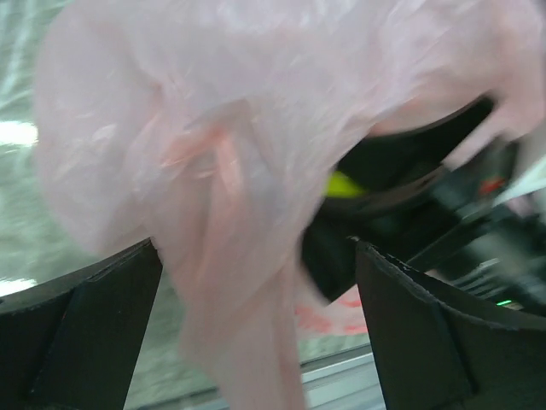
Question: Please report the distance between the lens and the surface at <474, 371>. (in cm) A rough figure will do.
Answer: 6 cm

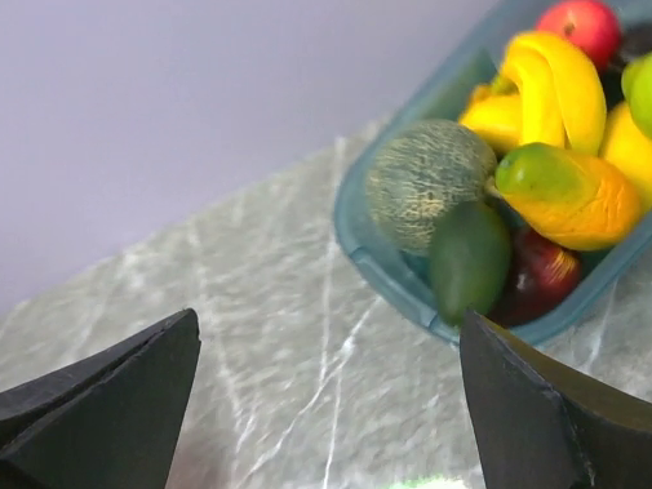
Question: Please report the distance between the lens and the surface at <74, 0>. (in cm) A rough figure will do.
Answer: 47 cm

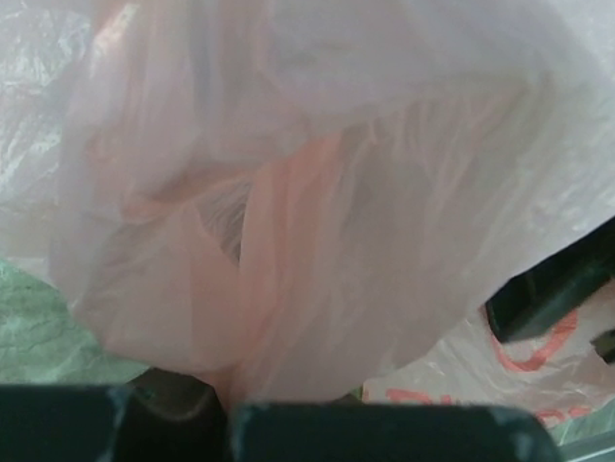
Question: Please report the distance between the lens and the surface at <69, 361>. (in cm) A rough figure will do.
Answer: 19 cm

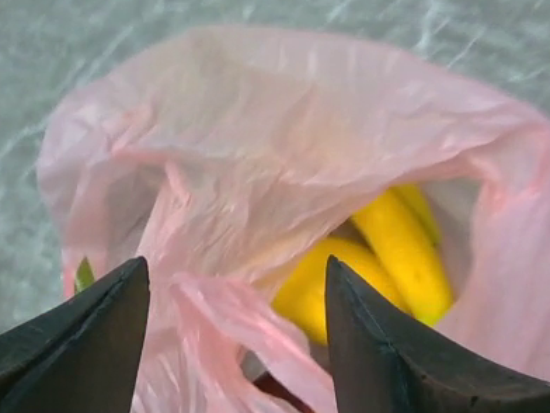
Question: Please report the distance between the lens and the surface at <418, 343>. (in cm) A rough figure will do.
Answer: 9 cm

